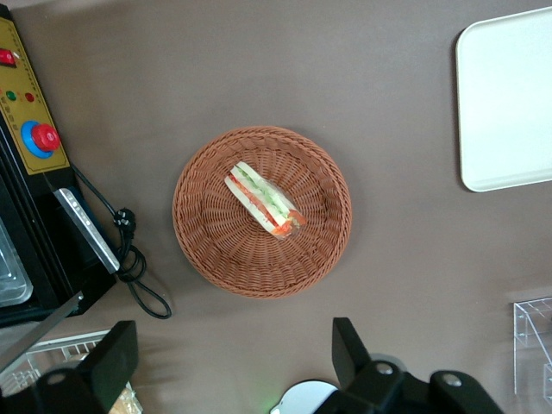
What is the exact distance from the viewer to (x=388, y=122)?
1.813ft

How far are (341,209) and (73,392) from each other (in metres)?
0.484

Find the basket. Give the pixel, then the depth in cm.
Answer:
(197,223), 58.3 cm

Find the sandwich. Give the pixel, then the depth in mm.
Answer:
(262, 200), 505 mm

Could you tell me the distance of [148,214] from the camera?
0.609m

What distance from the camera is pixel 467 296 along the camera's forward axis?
0.629 m

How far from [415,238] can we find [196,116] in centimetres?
44.0

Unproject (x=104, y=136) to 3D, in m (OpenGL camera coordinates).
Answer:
(-0.300, 0.129, -0.575)

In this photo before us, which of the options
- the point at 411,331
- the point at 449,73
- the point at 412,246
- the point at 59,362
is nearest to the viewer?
the point at 449,73

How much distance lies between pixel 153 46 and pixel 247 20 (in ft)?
0.514

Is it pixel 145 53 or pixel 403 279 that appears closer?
pixel 145 53

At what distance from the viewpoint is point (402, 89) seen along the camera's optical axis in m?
0.538

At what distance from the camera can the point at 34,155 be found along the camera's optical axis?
0.492 meters

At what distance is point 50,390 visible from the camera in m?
0.095

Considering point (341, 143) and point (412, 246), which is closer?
point (341, 143)

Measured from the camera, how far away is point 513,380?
673 millimetres

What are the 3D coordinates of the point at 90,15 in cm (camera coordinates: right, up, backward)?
(-29.7, 31.0, -52.6)

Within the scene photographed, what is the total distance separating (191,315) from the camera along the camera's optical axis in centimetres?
66.2

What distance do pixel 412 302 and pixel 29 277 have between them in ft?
2.100

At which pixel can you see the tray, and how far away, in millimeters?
[504,104], 536 millimeters
